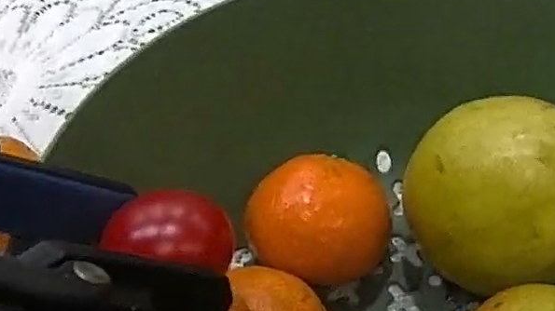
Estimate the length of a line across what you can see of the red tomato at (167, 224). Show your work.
Actual size: about 3.0 cm
Endpoints: (114, 214), (234, 238)
Size in the image = sqrt((234 - 114)^2 + (238 - 214)^2) = 122 px
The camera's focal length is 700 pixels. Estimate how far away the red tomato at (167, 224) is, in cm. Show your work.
Depth = focal length * actual size / size in the image = 700 * 3.0 / 122 = 17.2 cm
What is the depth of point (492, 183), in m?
0.189
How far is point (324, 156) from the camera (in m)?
0.226
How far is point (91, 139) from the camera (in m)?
0.191
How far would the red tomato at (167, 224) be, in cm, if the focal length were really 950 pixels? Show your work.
Depth = focal length * actual size / size in the image = 950 * 3.0 / 122 = 23.4 cm
